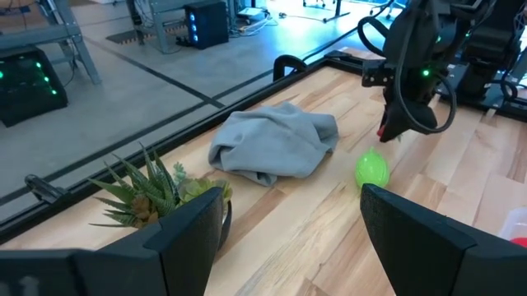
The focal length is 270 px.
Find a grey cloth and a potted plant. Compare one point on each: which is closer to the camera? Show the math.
Grey cloth: pixel (273, 141), depth ~ 42.7 cm
Potted plant: pixel (160, 191), depth ~ 28.2 cm
Comparison: 28.2 < 42.7
Answer: potted plant
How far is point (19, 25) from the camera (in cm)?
260.6
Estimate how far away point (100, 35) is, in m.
3.703
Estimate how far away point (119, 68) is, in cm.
301.1
